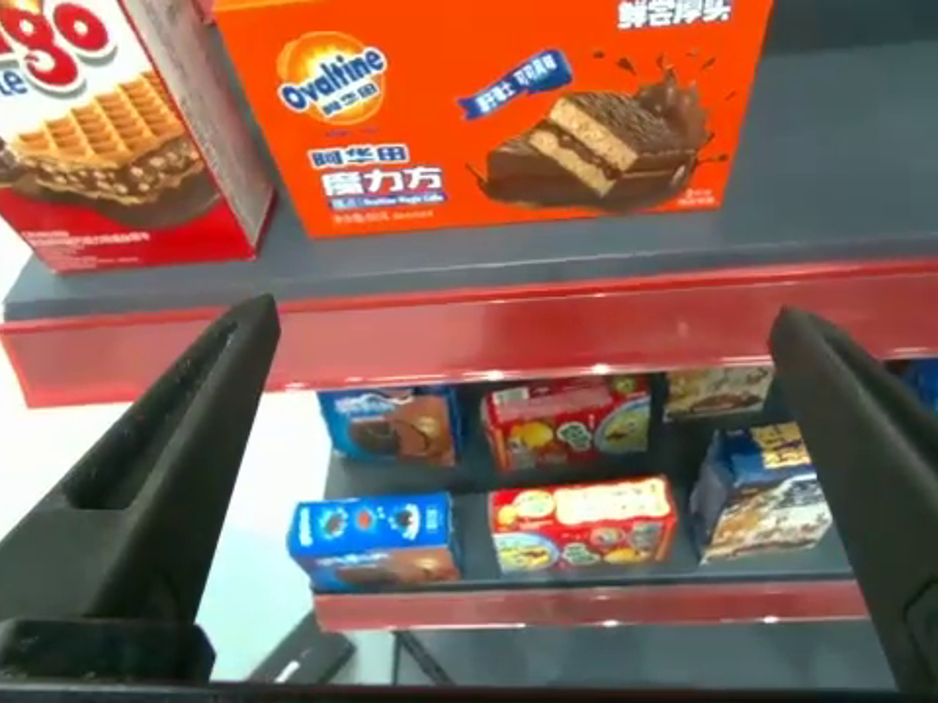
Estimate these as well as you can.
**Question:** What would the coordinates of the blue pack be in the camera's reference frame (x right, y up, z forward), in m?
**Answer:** (-0.089, -0.147, 0.517)

